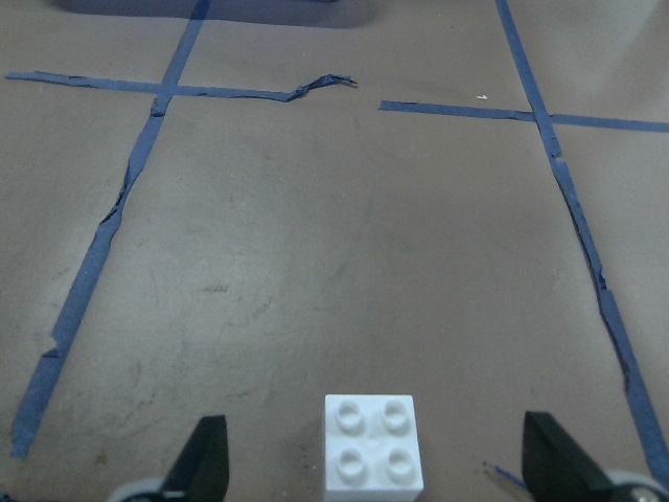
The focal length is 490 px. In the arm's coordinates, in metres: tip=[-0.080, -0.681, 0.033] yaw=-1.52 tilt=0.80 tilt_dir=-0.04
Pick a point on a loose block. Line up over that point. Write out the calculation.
Loose block: pixel (374, 441)
Where the gripper would land: (370, 434)
Gap right in the picture ≈ 0.002 m
Gap up in the picture ≈ -0.002 m
Picture right, in the arm's axes = (cos(yaw), sin(yaw)) = (cos(-1.52), sin(-1.52)) = (0.051, -0.999)
Picture up, in the arm's axes = (-sin(yaw), cos(yaw)) = (0.999, 0.051)
Move = gap right × picture right + gap up × picture up = 0.002 × (0.051, -0.999) + (-0.002) × (0.999, 0.051) = (-0.002, -0.002) m
Target = tip + move = (-0.080, -0.681) + (-0.002, -0.002) = (-0.082, -0.683) m
Length of the move = √((-0.002)² + (-0.002)²) = 0.003 m
Lined up before the move (within 0.02 m)? 0.003 < 0.02, so yes
